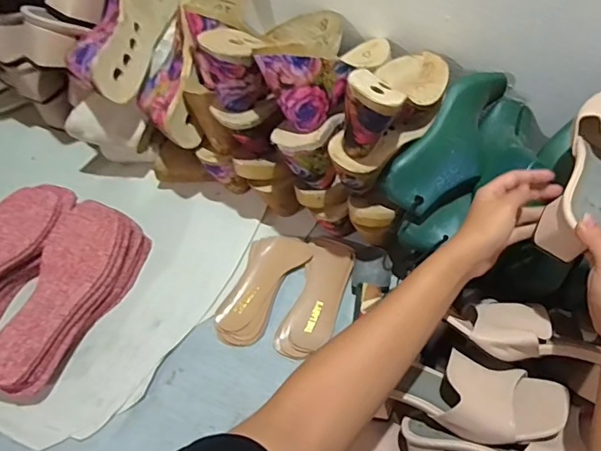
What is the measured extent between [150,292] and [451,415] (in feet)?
1.43

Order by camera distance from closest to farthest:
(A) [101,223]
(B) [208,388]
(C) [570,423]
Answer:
(C) [570,423] → (B) [208,388] → (A) [101,223]

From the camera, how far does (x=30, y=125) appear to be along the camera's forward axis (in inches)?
34.89

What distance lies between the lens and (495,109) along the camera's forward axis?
636 millimetres

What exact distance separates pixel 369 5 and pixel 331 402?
518 mm

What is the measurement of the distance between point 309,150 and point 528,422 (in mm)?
372

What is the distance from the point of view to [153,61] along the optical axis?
28.07 inches

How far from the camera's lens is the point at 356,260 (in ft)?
2.20

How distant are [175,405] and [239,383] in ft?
0.26

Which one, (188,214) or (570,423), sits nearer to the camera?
(570,423)

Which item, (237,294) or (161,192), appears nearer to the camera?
(237,294)

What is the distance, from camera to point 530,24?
551 mm

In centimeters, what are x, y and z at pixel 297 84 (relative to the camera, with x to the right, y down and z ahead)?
(0.3, -14.4, 52.9)

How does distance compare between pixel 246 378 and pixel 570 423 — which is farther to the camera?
pixel 246 378

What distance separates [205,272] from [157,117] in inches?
8.14

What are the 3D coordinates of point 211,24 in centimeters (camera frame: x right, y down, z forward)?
(-9.4, -22.7, 61.1)

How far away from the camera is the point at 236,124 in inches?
23.58

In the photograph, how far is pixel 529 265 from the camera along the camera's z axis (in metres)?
0.53

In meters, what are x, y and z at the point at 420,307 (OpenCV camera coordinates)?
(0.105, 0.072, 0.402)

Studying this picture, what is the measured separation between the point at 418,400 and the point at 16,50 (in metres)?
0.68

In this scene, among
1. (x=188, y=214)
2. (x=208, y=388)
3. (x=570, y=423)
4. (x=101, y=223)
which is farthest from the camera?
(x=188, y=214)

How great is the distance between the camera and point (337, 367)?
38.1 cm

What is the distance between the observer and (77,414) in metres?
0.62
